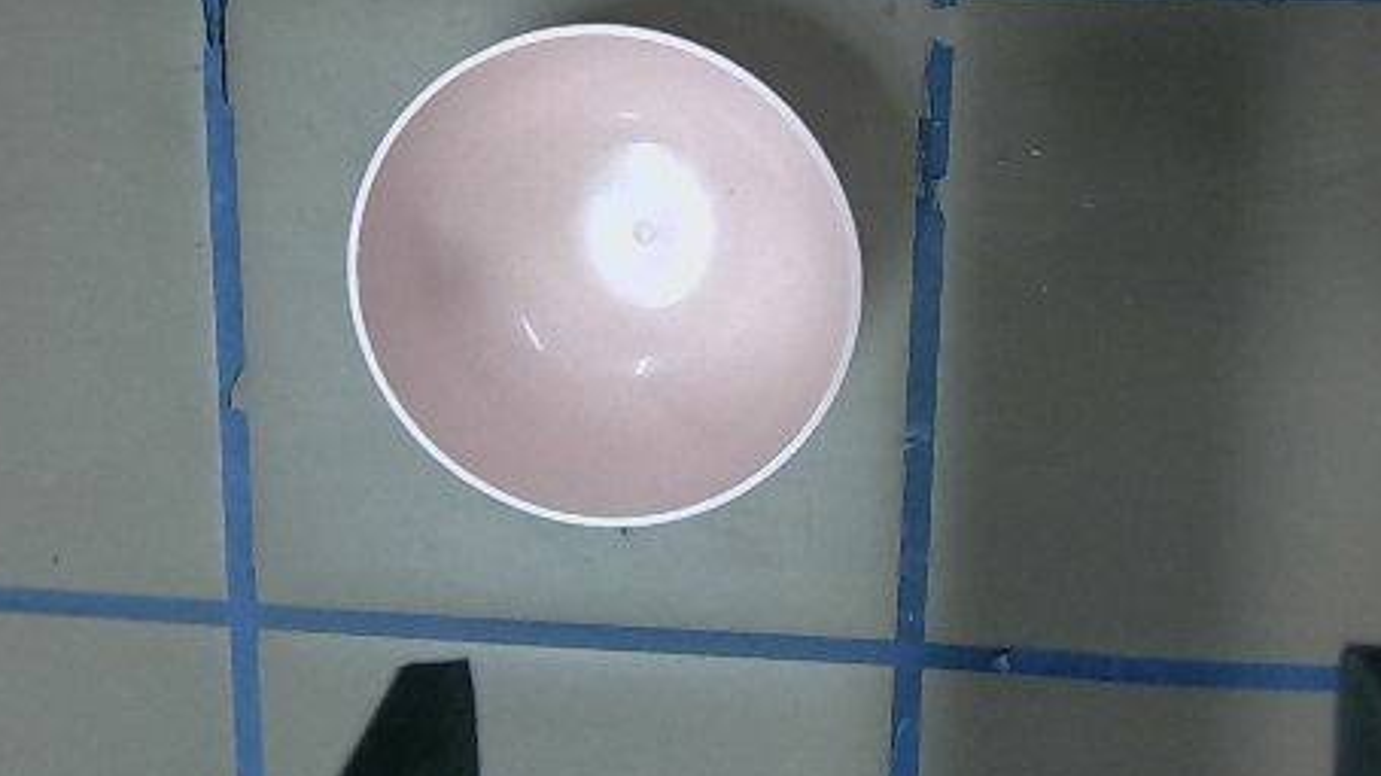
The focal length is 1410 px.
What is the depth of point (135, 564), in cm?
51.0
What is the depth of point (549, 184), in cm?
45.9
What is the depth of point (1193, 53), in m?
0.451
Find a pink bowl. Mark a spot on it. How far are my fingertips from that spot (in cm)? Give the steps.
Where the fingertips would meet: at (896, 694), depth ≈ 16.0 cm
Pink bowl: at (606, 244), depth ≈ 46.5 cm
Forward = object depth - fingertip depth = 46.5 - 16.0 = 30.5 cm
Right of the fingertips ≈ -7.2 cm
Down from the fingertips ≈ -3.9 cm
Total distance = sqrt(forward^2 + right^2 + down^2) = sqrt(30.5^2 + (-7.2)^2 + (-3.9)^2) = 31.6 cm
